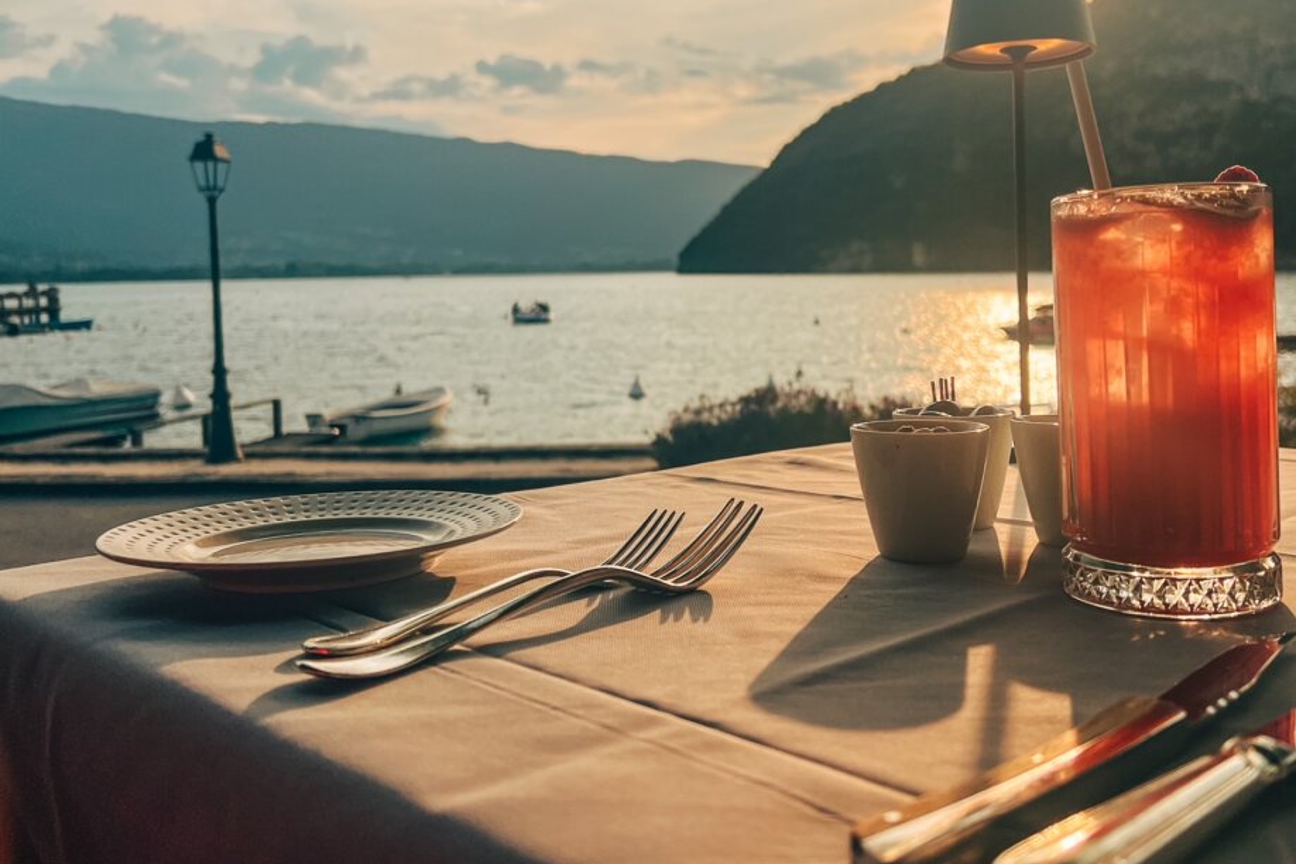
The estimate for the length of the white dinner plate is 18.3 cm.
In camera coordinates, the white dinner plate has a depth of 64.4 cm.
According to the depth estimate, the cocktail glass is 54.0 cm from the camera.
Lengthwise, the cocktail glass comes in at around 16.1 cm.
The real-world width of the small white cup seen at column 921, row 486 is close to 6.0 cm.
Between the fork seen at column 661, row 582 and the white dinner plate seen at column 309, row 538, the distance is 18.0 cm.
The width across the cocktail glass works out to 7.9 cm.
